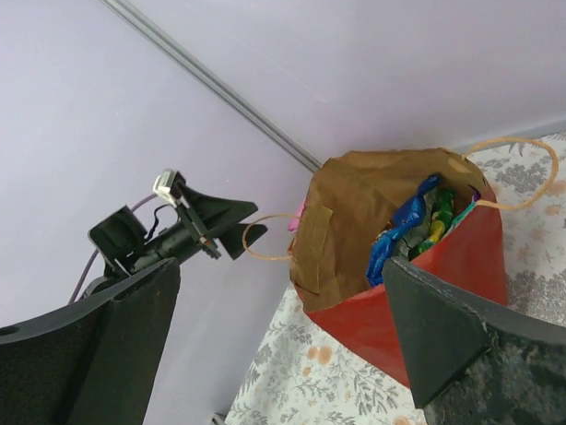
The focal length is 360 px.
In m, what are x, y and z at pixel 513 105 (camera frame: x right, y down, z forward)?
(0.405, -0.187, 0.629)

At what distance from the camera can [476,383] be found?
0.078 m

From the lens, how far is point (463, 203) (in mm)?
530

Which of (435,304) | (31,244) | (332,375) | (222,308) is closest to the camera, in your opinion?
(435,304)

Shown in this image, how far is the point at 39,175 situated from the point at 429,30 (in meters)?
0.792

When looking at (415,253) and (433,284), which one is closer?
(433,284)

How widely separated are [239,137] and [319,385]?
64.4 centimetres

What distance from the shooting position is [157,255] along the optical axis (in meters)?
0.527

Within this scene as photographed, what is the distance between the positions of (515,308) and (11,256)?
2.931 ft

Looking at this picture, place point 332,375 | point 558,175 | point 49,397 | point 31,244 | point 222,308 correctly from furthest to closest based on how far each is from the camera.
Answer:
point 222,308 > point 31,244 > point 332,375 > point 558,175 > point 49,397

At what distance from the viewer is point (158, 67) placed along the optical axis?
0.889 m

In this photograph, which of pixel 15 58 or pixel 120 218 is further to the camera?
pixel 15 58

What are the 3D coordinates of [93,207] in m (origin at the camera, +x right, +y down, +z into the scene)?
(-0.419, -0.010, 0.794)

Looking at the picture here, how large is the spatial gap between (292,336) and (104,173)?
1.860 ft

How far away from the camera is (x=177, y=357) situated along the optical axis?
2.821ft

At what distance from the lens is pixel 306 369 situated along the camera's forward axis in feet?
2.421

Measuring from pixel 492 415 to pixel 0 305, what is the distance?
0.875 m

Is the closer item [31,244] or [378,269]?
[378,269]

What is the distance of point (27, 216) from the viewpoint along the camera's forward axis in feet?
2.398

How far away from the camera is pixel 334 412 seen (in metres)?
0.624

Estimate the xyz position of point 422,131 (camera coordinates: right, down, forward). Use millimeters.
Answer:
(303, -176, 784)

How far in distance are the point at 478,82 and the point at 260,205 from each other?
59.1cm

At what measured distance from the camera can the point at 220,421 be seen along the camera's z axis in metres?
0.859
